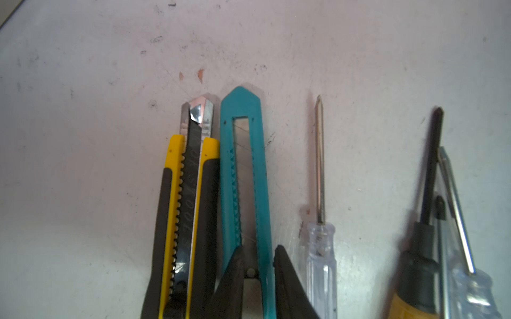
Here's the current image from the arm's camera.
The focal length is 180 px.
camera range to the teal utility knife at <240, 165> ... 113 millimetres
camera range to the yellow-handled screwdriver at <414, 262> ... 101 millimetres
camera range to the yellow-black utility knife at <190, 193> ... 101 millimetres
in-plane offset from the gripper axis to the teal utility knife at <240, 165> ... left 9 millimetres, up 32 millimetres
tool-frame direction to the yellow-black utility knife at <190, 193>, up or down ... up
